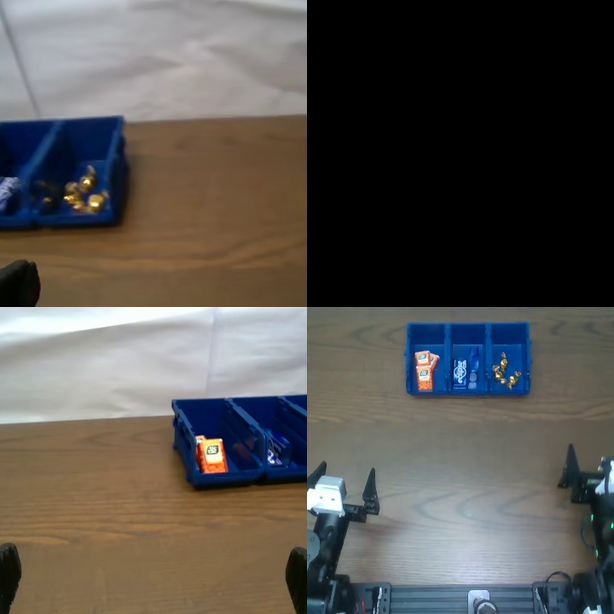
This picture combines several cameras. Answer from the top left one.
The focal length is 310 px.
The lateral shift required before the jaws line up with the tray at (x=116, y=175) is 95 millimetres to the left.
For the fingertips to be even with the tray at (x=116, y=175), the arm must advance 277 millimetres.
